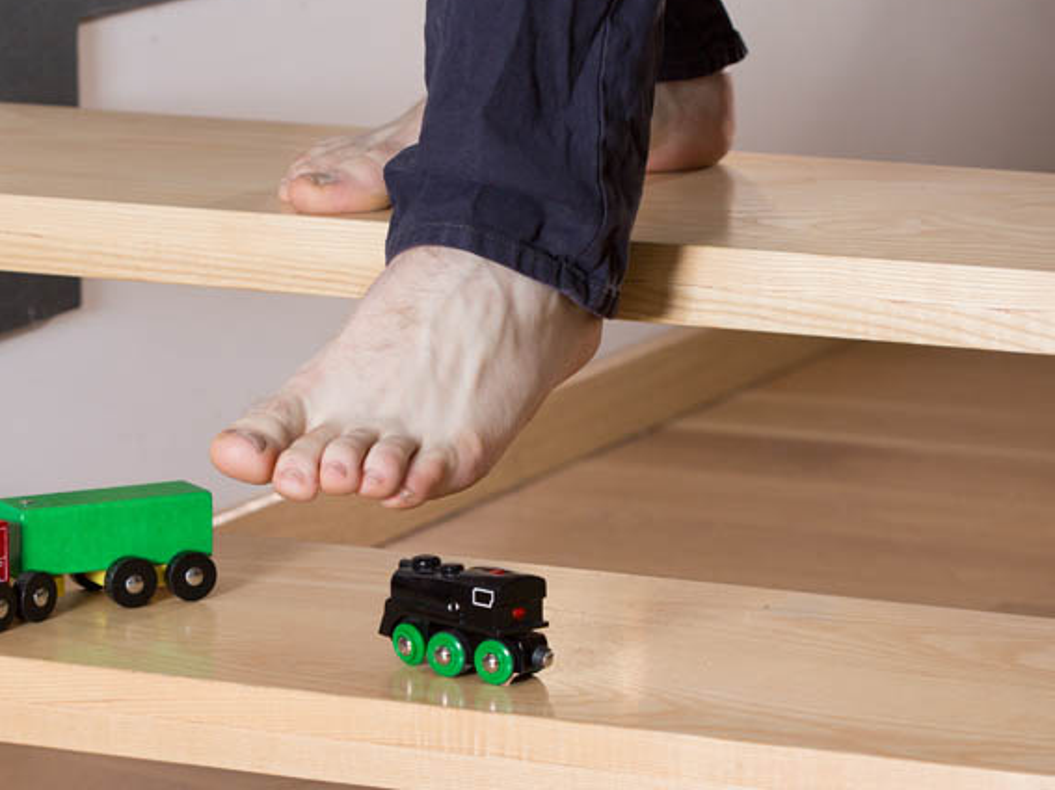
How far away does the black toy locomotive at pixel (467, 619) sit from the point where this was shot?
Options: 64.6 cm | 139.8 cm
139.8 cm
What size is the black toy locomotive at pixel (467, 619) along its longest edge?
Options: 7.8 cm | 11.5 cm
7.8 cm
